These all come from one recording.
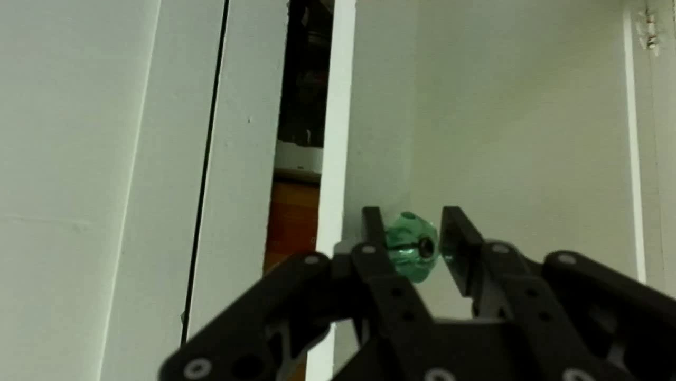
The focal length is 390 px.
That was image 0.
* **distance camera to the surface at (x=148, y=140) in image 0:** 25.0 cm
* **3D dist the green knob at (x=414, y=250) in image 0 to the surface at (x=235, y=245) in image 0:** 14.3 cm
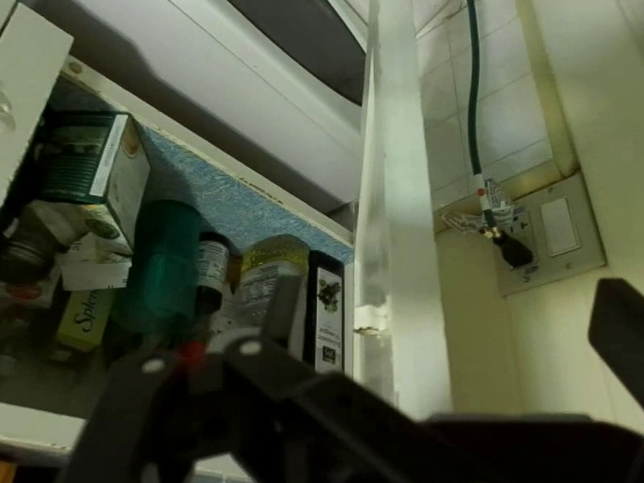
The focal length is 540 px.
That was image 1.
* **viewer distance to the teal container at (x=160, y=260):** 63.4 cm
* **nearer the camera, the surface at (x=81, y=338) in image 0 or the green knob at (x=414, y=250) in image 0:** the green knob at (x=414, y=250) in image 0
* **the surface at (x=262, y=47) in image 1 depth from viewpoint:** 58.1 cm
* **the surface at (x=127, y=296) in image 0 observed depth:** 23.0 cm
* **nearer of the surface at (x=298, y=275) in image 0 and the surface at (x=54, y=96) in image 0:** the surface at (x=298, y=275) in image 0
